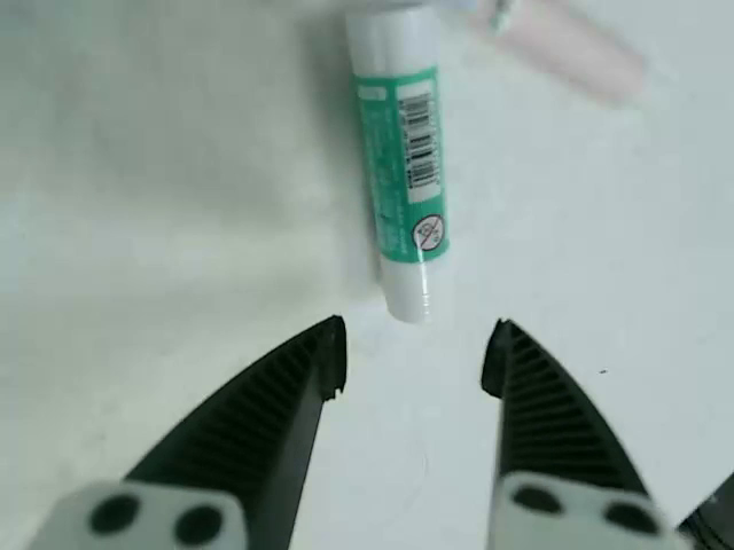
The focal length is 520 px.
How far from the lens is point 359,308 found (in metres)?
0.182

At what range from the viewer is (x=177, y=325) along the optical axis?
16.2cm

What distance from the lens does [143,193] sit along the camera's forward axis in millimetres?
142

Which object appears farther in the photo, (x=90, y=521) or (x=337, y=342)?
(x=337, y=342)

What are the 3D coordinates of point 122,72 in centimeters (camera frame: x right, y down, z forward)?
(-6.4, -5.0, 12.8)

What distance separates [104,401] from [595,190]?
0.611 feet

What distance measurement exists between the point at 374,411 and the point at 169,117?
0.430 feet

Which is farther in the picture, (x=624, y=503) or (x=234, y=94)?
(x=234, y=94)

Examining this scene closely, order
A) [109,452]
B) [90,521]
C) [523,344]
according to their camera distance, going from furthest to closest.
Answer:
[109,452] → [523,344] → [90,521]

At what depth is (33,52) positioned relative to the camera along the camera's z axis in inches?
4.72

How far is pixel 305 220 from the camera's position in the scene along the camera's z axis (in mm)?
161

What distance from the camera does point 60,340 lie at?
15.1cm

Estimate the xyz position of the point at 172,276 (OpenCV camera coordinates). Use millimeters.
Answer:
(-62, 0, 155)

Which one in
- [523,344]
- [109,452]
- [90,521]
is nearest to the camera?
[90,521]

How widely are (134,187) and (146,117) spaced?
0.019 meters

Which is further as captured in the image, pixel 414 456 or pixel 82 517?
pixel 414 456

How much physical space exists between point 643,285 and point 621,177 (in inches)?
2.32

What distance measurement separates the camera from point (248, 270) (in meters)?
0.162

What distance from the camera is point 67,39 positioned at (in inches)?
4.76

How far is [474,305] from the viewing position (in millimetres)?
200

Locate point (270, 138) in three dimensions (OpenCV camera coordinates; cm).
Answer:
(-3.1, -3.9, 14.6)

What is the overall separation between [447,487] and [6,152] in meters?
0.217

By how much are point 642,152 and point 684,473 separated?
0.233 meters
